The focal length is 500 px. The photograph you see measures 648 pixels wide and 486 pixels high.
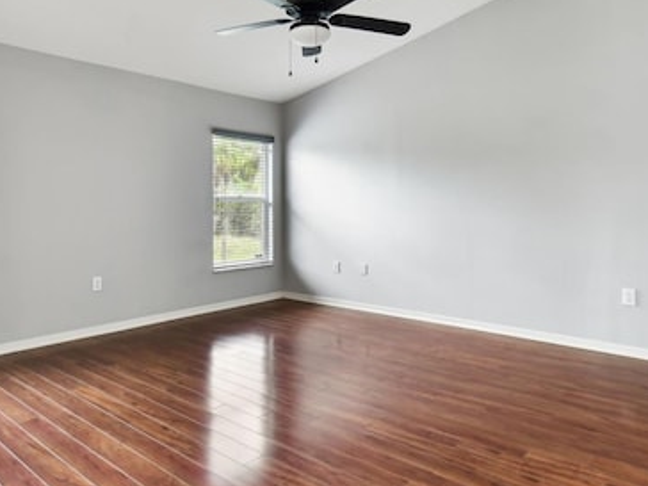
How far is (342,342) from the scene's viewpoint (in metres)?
4.45

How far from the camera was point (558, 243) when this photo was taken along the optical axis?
4.45 metres

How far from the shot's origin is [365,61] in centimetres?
547

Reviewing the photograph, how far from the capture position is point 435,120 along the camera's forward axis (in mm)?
5094

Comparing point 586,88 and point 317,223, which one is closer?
point 586,88

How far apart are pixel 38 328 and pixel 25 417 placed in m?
1.58

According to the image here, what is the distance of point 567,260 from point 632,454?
2.11 meters

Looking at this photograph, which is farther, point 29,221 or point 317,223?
point 317,223

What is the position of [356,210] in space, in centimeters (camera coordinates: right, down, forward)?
(36, -38, 572)

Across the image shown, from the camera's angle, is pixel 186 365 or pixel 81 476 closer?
pixel 81 476

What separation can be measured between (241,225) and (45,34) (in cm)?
287

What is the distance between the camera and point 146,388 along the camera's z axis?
10.9 feet

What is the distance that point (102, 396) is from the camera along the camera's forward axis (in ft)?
10.5

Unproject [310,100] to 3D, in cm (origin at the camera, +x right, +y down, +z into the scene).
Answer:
(-17, -174, 602)

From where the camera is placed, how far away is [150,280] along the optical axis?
5.00 meters

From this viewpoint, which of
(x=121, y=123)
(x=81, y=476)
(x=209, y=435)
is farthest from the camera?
(x=121, y=123)

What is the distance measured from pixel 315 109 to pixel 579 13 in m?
2.87

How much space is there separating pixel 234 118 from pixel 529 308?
12.1 ft

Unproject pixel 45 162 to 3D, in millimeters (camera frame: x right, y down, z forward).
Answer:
(-2367, -685, 4137)

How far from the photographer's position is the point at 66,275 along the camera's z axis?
4.37 metres

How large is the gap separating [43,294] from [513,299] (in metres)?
4.14

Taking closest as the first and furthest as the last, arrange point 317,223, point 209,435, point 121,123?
point 209,435 < point 121,123 < point 317,223

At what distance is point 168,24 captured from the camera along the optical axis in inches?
156
